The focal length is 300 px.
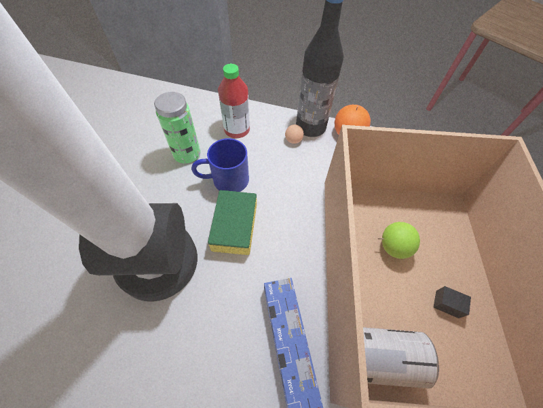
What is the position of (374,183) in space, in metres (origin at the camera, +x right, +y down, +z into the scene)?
(0.216, -0.043, 0.629)

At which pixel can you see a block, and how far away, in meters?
[452,302], 0.494 meters

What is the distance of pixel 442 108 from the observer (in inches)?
66.51

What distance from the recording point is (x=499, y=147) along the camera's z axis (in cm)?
51.7

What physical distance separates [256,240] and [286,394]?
0.846ft

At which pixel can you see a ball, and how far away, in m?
(294, 134), 0.675 m

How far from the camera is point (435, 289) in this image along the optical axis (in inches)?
21.06

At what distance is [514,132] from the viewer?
1606mm

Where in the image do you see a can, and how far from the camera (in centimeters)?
[400,358], 41.0 centimeters

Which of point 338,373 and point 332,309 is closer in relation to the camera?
point 338,373

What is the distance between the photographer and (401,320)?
19.93 inches

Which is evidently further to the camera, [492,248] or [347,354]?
[492,248]

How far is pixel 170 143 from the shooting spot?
0.616 m

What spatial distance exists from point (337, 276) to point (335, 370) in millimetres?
131

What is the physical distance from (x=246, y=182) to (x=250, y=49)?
161.3cm

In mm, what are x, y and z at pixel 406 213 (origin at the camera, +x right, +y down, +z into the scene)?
(276, 20, 614)

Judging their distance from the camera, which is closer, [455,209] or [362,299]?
[362,299]

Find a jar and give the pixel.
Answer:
(178, 126)

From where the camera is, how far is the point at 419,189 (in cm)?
63.6

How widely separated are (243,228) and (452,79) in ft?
6.210

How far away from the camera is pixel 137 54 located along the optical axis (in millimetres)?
1618
